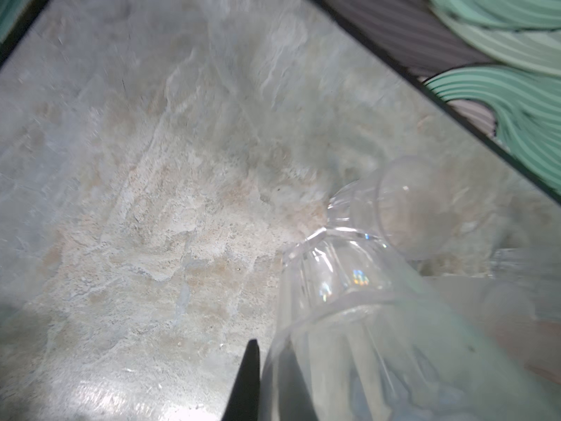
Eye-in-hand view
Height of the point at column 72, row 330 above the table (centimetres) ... 0.0
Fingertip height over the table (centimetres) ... 15.3
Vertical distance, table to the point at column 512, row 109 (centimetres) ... 2.6
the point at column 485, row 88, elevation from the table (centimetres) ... 2.4
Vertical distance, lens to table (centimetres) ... 24.7
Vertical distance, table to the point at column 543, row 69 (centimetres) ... 7.5
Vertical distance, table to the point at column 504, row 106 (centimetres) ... 2.2
